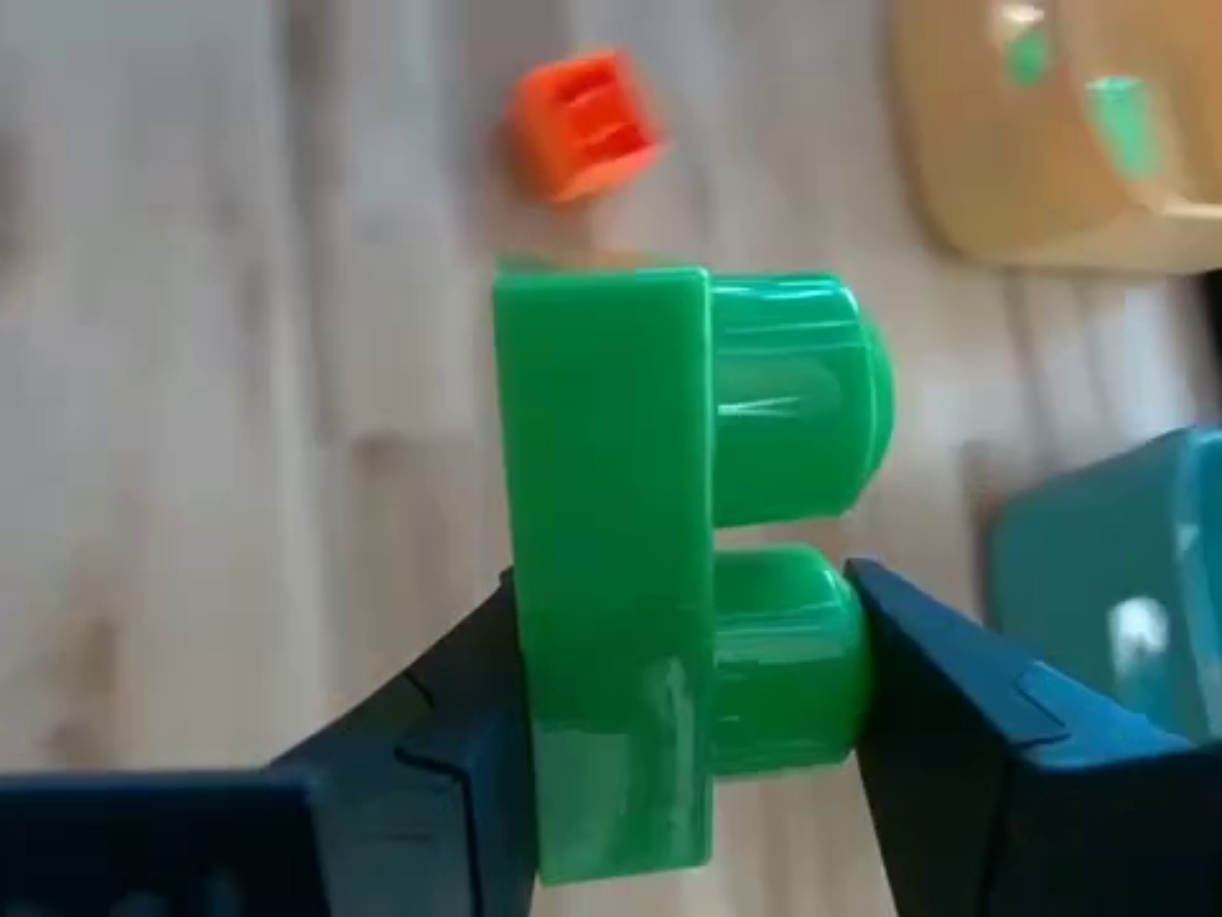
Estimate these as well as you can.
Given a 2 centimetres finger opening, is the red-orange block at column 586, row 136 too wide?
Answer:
yes
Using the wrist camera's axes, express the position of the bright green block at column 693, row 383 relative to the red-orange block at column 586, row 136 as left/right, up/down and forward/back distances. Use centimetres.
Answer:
right: 1.4, then down: 8.5, then back: 15.8
